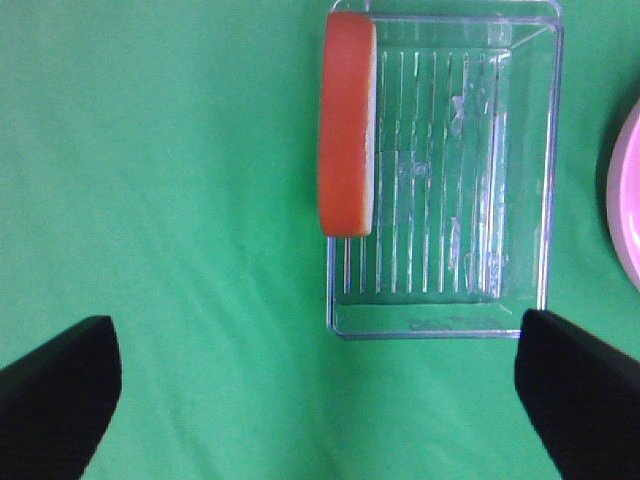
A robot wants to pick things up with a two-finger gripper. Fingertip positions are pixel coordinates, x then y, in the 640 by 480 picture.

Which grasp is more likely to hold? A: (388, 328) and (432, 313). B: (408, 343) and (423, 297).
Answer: B

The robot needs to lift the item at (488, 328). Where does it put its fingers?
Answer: [[406, 343], [415, 298]]

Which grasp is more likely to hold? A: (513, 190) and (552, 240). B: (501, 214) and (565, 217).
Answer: B

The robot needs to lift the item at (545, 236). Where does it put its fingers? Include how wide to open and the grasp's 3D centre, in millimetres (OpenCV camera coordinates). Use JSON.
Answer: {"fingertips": [[501, 210], [562, 212]], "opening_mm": 42, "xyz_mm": [144, -4, 335]}

